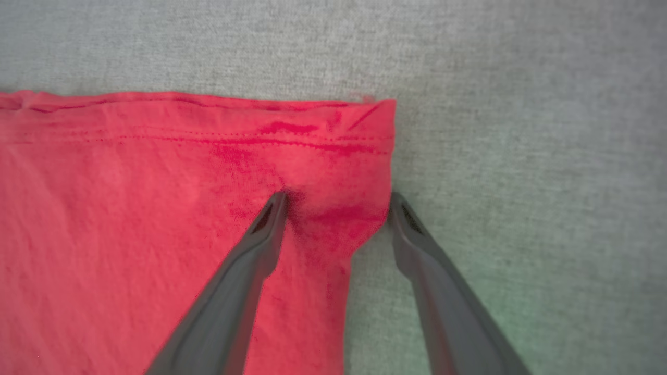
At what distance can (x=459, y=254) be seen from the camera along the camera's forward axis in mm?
91

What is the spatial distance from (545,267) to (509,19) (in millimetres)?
85

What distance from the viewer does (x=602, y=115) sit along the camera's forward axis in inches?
3.00

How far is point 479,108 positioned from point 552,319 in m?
0.078

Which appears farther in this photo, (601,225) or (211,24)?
(211,24)

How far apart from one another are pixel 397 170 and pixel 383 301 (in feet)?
0.170

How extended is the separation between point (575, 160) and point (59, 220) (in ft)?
0.765

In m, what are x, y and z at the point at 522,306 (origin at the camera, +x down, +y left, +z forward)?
(0.043, -0.068, 0.087)

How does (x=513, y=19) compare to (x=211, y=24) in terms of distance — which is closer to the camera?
(x=513, y=19)

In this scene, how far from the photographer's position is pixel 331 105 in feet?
0.301

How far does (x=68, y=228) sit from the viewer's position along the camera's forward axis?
0.128 meters

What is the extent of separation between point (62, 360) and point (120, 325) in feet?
0.182

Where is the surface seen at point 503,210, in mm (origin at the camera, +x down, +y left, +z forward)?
(9, -60, 87)

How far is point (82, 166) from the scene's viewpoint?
0.126 m

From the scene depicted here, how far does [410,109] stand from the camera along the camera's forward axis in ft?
0.305

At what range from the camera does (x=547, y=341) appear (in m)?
0.085

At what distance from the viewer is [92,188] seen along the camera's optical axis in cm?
12.4

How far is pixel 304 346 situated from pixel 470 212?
0.083m

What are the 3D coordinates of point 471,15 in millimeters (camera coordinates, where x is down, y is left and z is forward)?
(-58, -48, 84)

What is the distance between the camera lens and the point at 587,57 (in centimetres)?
7.6
